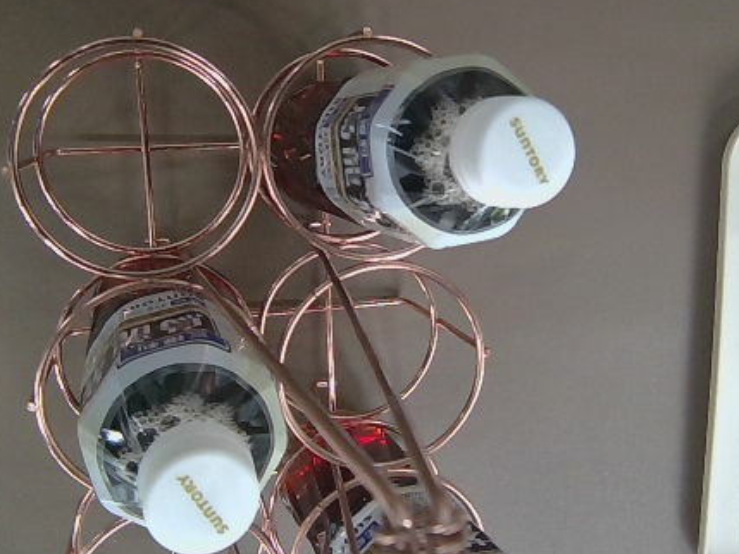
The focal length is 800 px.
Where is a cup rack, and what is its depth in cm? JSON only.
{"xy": [421, 546], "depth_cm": 13.8}
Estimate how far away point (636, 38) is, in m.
0.44
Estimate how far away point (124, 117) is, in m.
0.40
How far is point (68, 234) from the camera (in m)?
0.40
